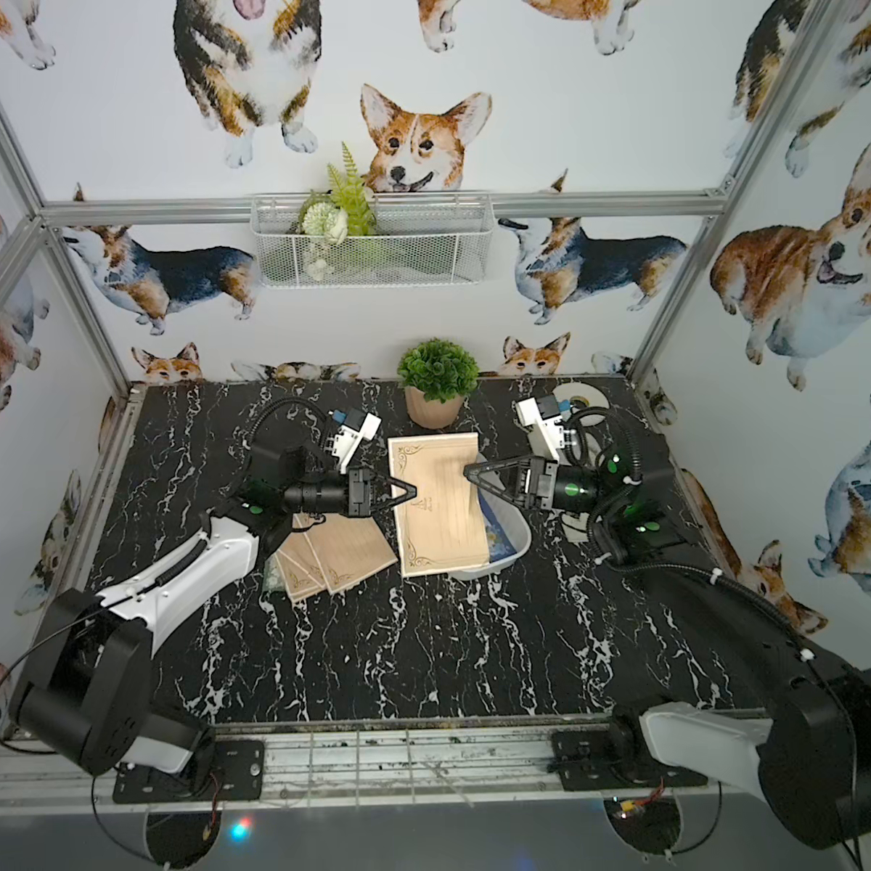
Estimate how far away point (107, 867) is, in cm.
69.2
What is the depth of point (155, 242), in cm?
100.9
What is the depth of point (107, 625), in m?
0.47
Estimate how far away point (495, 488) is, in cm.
64.6
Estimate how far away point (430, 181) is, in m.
0.93
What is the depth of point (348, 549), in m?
0.95
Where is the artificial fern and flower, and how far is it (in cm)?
(326, 221), 83.7 cm
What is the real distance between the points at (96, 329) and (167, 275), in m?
0.20
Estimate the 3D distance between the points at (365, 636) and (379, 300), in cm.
64.5
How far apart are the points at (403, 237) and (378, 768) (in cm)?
78.7
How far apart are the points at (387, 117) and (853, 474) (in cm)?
85.3
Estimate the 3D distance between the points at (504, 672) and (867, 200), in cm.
82.5
